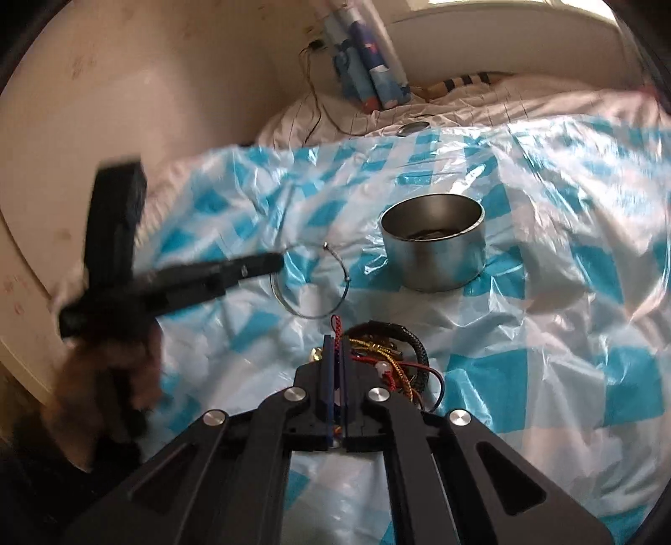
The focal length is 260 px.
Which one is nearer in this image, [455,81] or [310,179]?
[310,179]

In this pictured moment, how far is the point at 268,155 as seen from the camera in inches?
23.16

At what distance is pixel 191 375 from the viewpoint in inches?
8.71

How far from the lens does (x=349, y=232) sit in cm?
31.2

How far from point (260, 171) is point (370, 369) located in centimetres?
57.5

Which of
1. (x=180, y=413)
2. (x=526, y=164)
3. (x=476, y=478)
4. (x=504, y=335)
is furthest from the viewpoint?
(x=526, y=164)

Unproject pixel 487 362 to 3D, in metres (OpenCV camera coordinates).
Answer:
(0.098, 0.053, 0.142)

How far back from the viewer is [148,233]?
333 millimetres

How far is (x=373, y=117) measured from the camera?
0.744 m

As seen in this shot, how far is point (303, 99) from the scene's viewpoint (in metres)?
0.796

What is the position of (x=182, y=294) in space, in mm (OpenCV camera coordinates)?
(-85, 7, 123)

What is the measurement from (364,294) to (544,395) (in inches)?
6.71

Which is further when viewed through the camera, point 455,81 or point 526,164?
point 455,81

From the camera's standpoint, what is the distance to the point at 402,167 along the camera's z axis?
0.442 metres

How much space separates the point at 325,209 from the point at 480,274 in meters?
0.248

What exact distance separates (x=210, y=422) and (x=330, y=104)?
39.62 inches

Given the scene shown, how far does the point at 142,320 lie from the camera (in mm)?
116

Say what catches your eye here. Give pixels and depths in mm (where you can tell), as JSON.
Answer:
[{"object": "checked plastic sheet", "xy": [545, 334], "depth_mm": 132}, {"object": "red braided cord", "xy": [336, 324]}]
